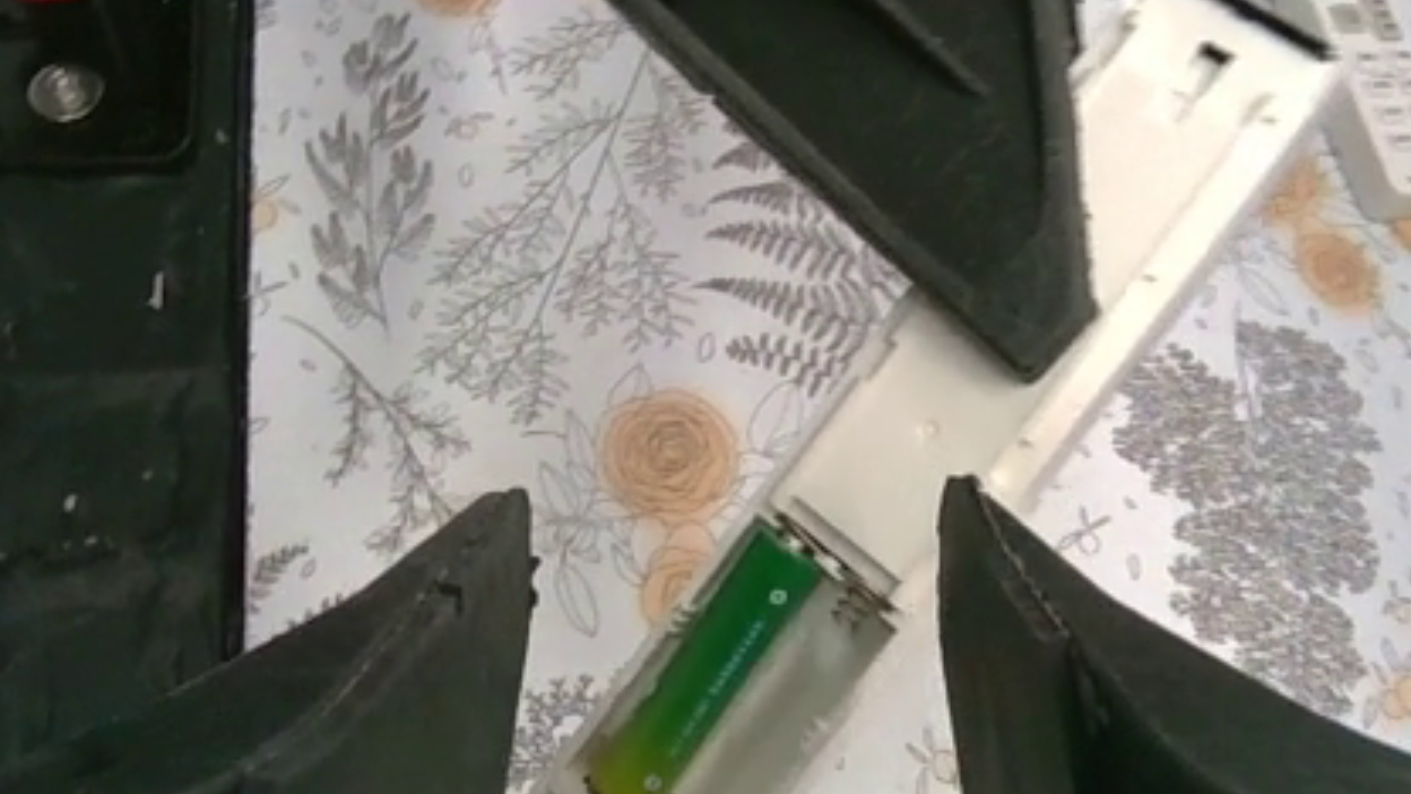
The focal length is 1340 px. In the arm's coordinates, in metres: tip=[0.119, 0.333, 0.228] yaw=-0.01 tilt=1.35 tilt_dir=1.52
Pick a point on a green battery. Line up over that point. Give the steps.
Green battery: at (764, 588)
Spot straight below the gripper: (691, 608)
Gap right in the picture ≈ 0.009 m
Gap up in the picture ≈ 0.002 m
Picture right, in the arm's axes = (cos(yaw), sin(yaw)) = (cos(-0.01), sin(-0.01)) = (1.000, -0.010)
Picture up, in the arm's axes = (-sin(yaw), cos(yaw)) = (0.010, 1.000)
Move = gap right * picture right + gap up * picture up = 0.009 * (1.000, -0.010) + 0.002 * (0.010, 1.000) = (0.009, 0.002) m
Goal = tip + move = (0.119, 0.333) + (0.009, 0.002) = (0.128, 0.335) m
Distance to move = sqrt(0.009^2 + 0.002^2) = 0.009 m
Lined up before the move (within 0.02 m)? 0.009 < 0.02, so yes
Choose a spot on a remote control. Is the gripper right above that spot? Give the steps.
Remote control: at (1392, 130)
Spot straight below the gripper: (691, 608)
Gap right in the picture ≈ 0.258 m
Gap up in the picture ≈ 0.224 m
Picture right, in the arm's axes = (cos(yaw), sin(yaw)) = (cos(-0.01), sin(-0.01)) = (1.000, -0.010)
Picture up, in the arm's axes = (-sin(yaw), cos(yaw)) = (0.010, 1.000)
Move = gap right * picture right + gap up * picture up = 0.258 * (1.000, -0.010) + 0.224 * (0.010, 1.000) = (0.260, 0.221) m
Goal = tip + move = (0.119, 0.333) + (0.260, 0.221) = (0.379, 0.554) m
Distance to move = sqrt(0.260^2 + 0.221^2) = 0.341 m
Lined up (within 0.02 m)? 0.341 >= 0.02, so no
